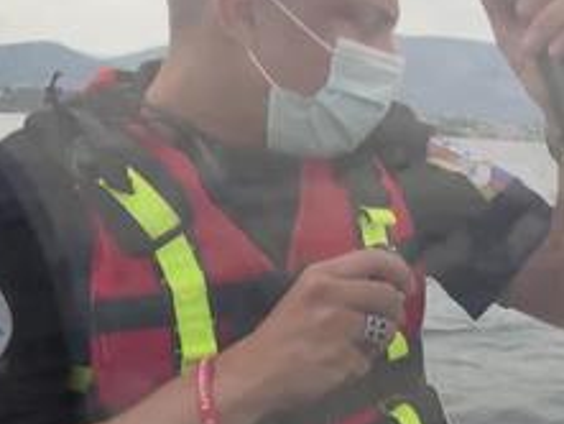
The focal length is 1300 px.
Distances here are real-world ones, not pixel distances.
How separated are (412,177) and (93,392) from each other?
0.27 metres

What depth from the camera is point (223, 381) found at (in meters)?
0.86

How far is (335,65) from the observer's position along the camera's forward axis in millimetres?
868

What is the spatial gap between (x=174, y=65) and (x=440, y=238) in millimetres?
236

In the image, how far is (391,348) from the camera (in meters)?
0.91

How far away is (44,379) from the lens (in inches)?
36.8

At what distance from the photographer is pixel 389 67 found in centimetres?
87

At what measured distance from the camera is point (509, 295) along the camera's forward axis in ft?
3.36

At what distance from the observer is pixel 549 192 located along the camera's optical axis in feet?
3.15

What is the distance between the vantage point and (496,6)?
2.91 feet

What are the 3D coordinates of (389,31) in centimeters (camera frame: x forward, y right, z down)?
(86, 7, -12)

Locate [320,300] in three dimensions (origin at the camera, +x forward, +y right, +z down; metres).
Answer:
(0.88, 0.03, 0.06)

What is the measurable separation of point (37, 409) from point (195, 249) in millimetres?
187

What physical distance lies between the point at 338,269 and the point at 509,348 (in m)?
0.20

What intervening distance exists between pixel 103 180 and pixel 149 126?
0.05 m

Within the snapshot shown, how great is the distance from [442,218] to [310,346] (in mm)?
148

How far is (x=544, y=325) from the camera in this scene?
3.34 feet

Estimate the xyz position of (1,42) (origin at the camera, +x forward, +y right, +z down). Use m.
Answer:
(0.83, -0.17, -0.11)
